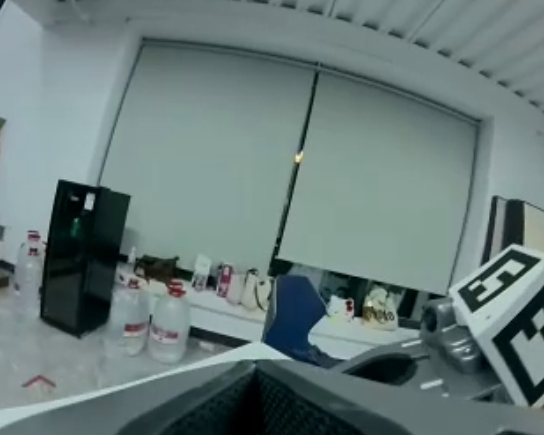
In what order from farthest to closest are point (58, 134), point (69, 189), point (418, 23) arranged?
1. point (58, 134)
2. point (418, 23)
3. point (69, 189)

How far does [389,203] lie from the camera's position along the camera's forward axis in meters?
2.42

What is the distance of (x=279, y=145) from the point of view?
238.8 centimetres

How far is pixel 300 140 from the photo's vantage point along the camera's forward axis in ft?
7.87

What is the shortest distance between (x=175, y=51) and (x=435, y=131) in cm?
274.4

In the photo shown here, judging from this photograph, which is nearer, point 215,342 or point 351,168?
point 215,342

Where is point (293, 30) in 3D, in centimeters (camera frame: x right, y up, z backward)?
(20.4, 165.5, -211.0)

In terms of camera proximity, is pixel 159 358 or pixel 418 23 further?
pixel 418 23

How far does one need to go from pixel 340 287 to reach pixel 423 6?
254.0cm

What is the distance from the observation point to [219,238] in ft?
7.74

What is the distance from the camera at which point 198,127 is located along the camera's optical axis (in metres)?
2.37

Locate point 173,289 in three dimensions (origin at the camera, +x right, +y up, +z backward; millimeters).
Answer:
(-676, -496, -1716)

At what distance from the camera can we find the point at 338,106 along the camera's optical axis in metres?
2.42

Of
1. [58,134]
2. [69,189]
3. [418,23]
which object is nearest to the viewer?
[69,189]

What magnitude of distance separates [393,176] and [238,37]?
1948mm

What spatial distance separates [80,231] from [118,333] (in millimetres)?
753

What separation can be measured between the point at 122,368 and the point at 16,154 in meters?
2.50

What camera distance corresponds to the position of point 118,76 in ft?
7.26

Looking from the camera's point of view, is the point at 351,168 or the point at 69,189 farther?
the point at 351,168

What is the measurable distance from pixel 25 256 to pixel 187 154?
63.74 inches

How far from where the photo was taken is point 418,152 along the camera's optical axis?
243.6cm

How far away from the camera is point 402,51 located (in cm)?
214.2

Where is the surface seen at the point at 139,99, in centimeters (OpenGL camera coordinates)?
(-129.2, 119.0, -235.7)
